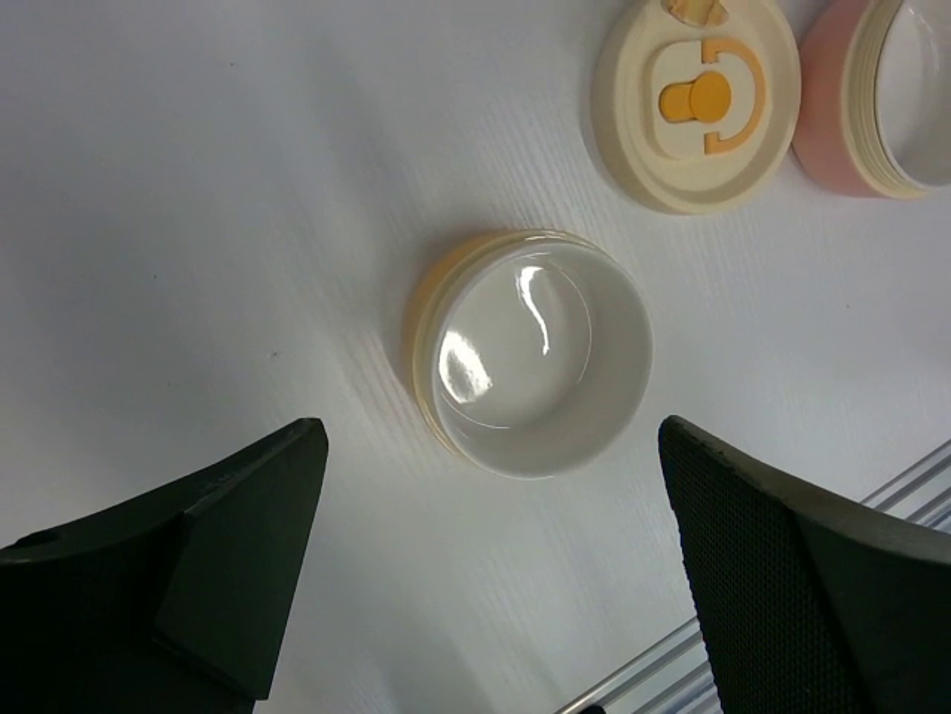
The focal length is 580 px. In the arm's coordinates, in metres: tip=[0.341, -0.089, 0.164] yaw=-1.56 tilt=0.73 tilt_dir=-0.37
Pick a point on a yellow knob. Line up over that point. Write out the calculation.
Yellow knob: at (702, 100)
Spot straight below the gripper: (408, 353)
Error right in the picture ≈ 0.156 m
Error up in the picture ≈ 0.116 m
Picture right, in the arm's axes = (cos(yaw), sin(yaw)) = (cos(-1.56), sin(-1.56)) = (0.011, -1.000)
Picture up, in the arm's axes = (-sin(yaw), cos(yaw)) = (1.000, 0.011)
Move = error right · picture right + error up · picture up = 0.156 · (0.011, -1.000) + 0.116 · (1.000, 0.011) = (0.118, -0.155) m
Goal = tip + move = (0.341, -0.089) + (0.118, -0.155) = (0.459, -0.244) m
Length of the move = √(0.118² + (-0.155)²) = 0.195 m
Already lined up (within 0.02 m)? 0.195 ≥ 0.02, so no
